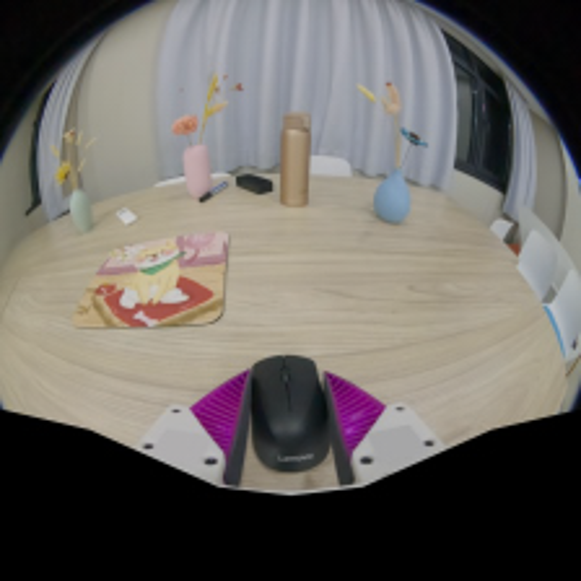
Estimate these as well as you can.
I wonder if point 294,237 is further away from the camera than point 188,213. True or false?
False

What depth does the camera see point 229,369 at? In inches, please. No need to be exact.
Approx. 8in

how far away is point 302,258 from the camera in this shot
In inches, please. No need to be exact.
Approx. 14in

Judging by depth only, is point 284,330 nearer to the viewer than point 374,234? True or false?
True

From the camera, how far is point 392,341? In inches, please. No need to be exact.
Approx. 9in

Could you work out the distance between point 294,237 and point 284,330? In inches, please. No need to be exact.
Approx. 8in

